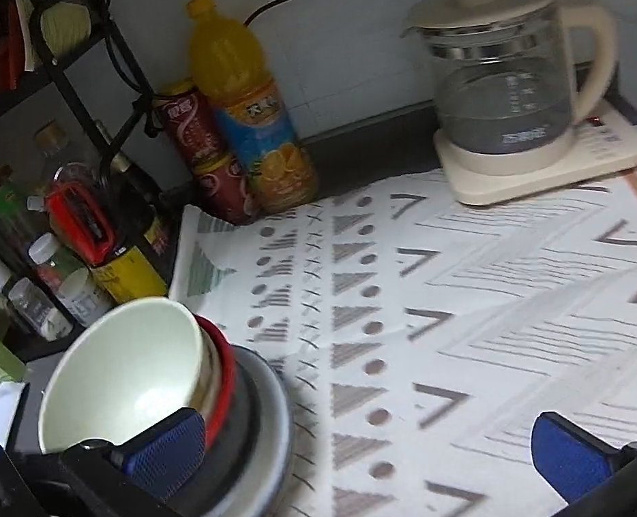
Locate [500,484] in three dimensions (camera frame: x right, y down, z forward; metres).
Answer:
(0.118, 0.149, 0.294)

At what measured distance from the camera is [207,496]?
1.004 feet

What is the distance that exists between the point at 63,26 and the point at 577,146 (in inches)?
21.57

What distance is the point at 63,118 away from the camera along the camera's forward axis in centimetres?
59.8

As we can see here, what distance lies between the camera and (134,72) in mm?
558

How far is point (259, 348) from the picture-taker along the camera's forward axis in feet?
1.534

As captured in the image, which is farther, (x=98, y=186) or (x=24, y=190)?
(x=24, y=190)

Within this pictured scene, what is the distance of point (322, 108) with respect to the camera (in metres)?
0.624

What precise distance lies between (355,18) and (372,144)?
0.527 ft

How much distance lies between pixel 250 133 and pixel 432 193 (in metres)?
0.209

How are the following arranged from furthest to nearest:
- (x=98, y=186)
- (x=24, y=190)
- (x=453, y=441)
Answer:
1. (x=24, y=190)
2. (x=98, y=186)
3. (x=453, y=441)

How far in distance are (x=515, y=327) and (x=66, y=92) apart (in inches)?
17.68

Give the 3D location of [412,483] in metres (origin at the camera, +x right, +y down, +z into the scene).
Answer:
(0.063, 0.154, 0.319)

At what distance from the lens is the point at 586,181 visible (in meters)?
0.463

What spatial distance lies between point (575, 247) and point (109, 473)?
426mm

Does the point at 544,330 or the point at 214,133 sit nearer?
the point at 544,330

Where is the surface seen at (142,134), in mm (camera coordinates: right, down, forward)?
(-222, -157, 601)

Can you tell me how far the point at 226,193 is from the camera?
0.616 metres

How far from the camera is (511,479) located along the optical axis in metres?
0.294

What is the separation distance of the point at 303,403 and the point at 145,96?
1.310 ft

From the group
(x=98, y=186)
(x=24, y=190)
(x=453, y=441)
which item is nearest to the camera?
(x=453, y=441)

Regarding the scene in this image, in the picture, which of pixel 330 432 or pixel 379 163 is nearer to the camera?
pixel 330 432

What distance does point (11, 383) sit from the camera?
581mm
